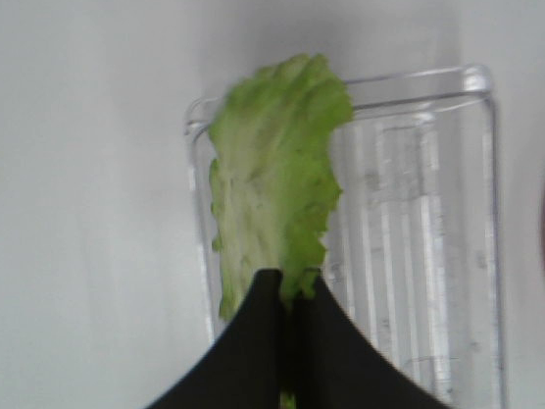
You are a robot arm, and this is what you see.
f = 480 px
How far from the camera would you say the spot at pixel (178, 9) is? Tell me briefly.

Maybe 23.5 cm.

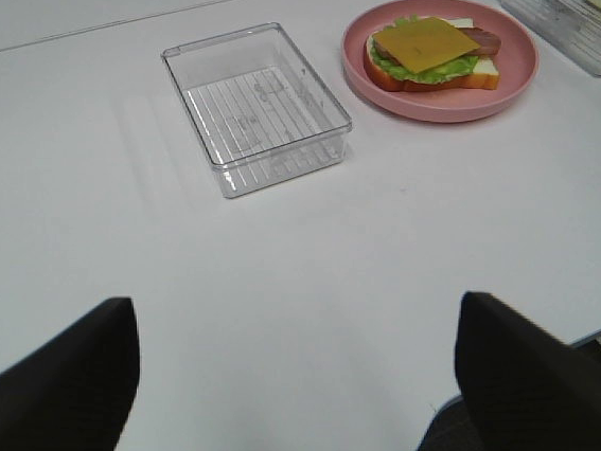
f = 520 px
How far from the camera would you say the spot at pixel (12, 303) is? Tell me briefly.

Maybe 41.1 cm.

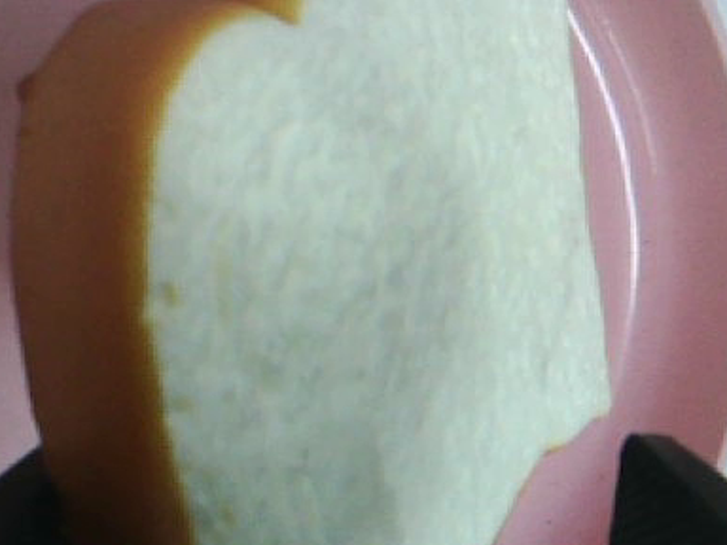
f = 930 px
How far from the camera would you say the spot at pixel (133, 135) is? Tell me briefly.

Maybe 8.8 cm.

